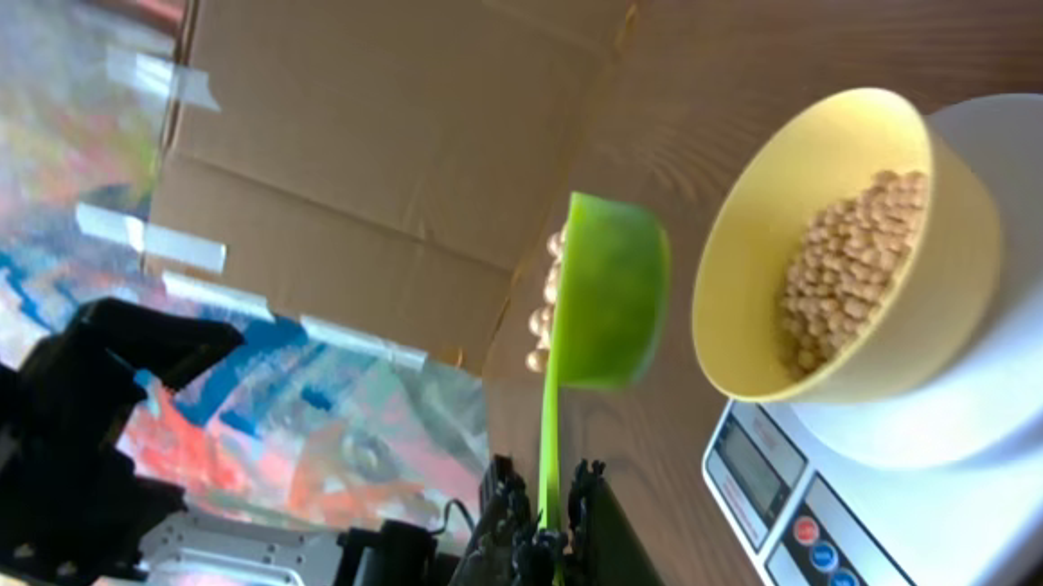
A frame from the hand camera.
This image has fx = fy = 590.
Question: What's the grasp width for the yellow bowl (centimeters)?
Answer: 10.8

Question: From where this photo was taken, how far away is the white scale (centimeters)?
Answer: 20.6

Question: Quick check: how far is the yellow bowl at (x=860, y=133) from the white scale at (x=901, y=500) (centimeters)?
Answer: 13.6

